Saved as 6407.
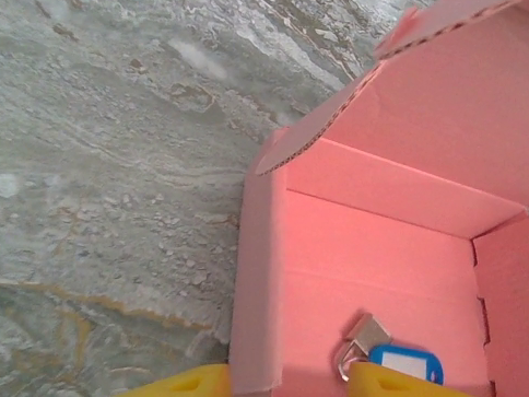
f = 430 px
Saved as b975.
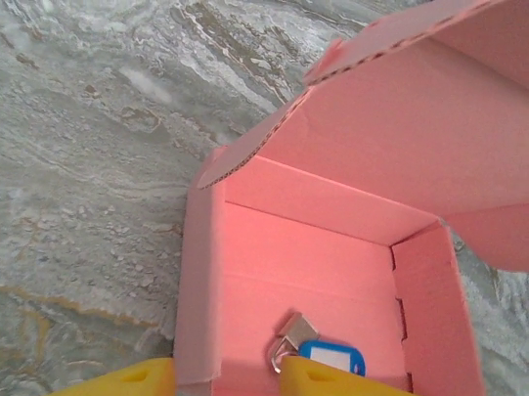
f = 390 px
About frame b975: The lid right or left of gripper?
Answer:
Right
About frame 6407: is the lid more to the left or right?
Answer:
Right
